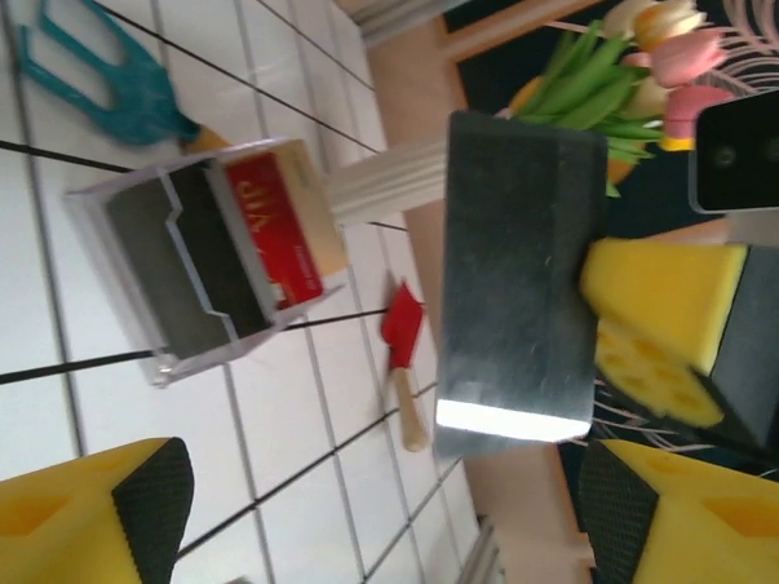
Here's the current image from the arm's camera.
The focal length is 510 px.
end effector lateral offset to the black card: right: 0.034 m
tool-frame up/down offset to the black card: up: 0.010 m
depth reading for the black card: 0.133 m
